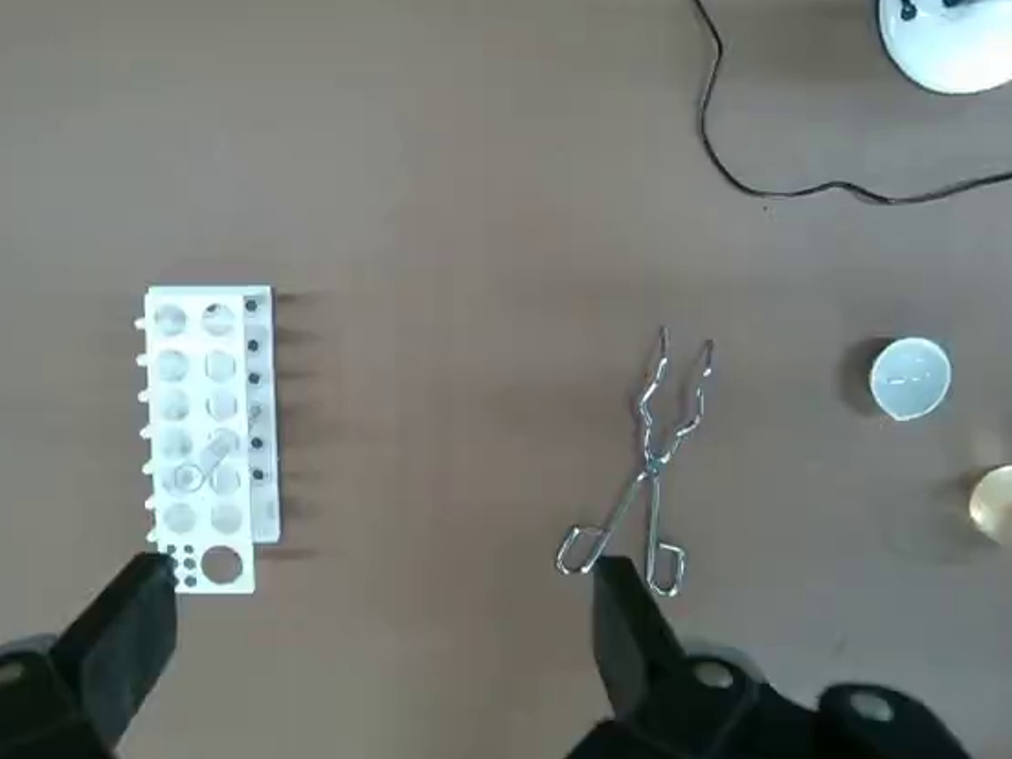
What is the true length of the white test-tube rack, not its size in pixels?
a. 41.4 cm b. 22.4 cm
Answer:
b
